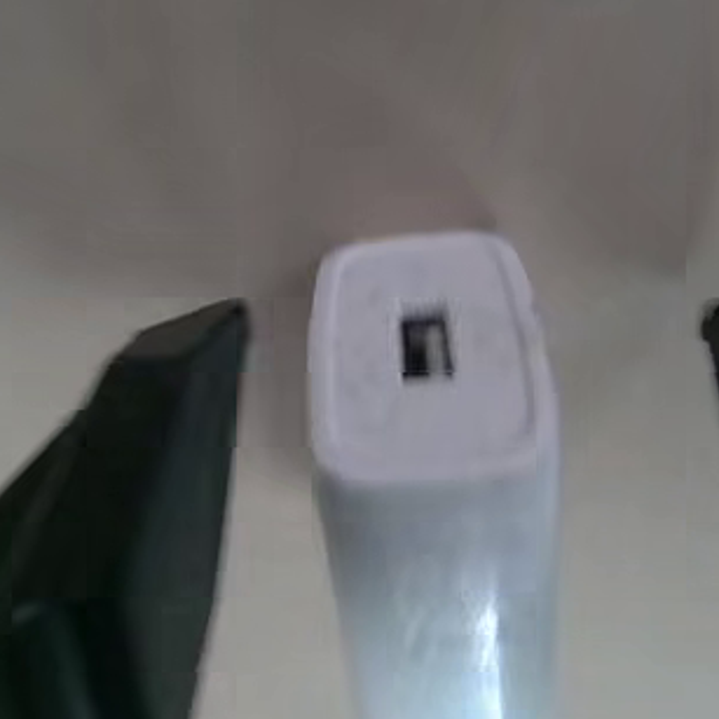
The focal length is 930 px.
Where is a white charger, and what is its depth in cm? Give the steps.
Position in the image: (425, 403)
Edge pixels: (319, 511), (557, 496)
Span in the image = sqrt((557 - 319)^2 + (511 - 496)^2) = 238 px
Real span: about 2.2 cm
Depth = focal length * real span / span in the image = 930 * 2.2 / 238 = 8.6 cm
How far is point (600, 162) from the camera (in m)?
0.103
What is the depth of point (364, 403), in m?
0.086
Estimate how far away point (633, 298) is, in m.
0.113
